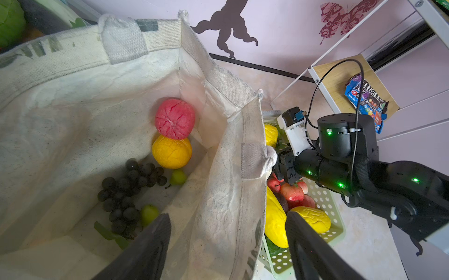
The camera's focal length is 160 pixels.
In camera terms, does the TCP go up or down to point at the grocery bag located at column 88, row 81?
=> Up
Quick sanity check: is the yellow fruit located at column 172, row 152 closer than 0.1 m to the end effector tips?
=> No
which way to nudge the arm for the grocery bag located at column 88, row 81, left or right
=> Left
